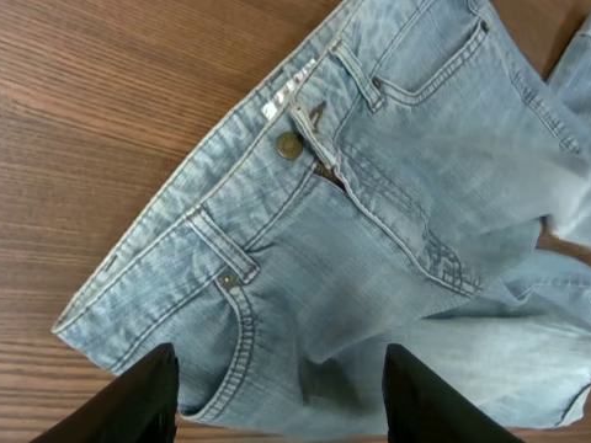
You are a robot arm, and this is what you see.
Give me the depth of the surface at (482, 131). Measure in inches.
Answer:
13.0
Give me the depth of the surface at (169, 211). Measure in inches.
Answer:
9.0
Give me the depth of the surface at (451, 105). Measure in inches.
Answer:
12.3
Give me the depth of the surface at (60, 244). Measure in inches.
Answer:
8.5
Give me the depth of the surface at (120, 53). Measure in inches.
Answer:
8.4
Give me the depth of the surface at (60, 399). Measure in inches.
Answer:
9.0
